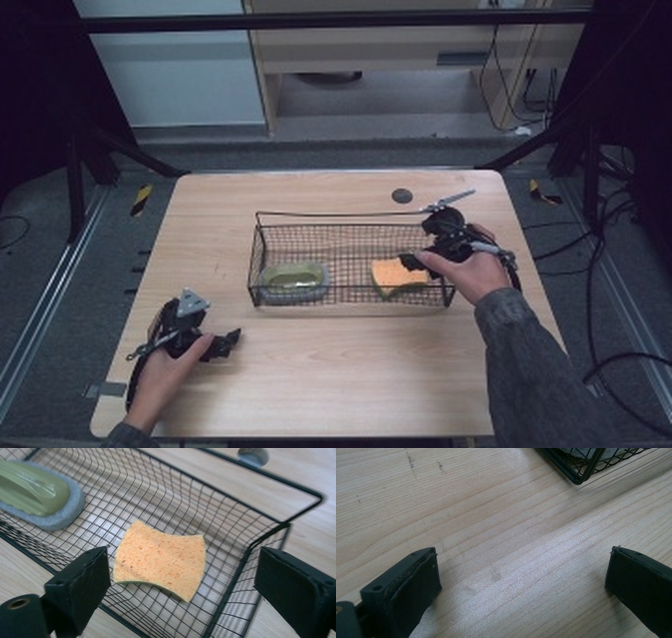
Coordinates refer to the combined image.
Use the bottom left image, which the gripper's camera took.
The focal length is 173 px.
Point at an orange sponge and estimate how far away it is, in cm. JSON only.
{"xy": [162, 558], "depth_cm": 21.0}
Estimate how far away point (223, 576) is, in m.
0.213
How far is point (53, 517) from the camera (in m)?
0.218
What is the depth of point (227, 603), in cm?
20.3
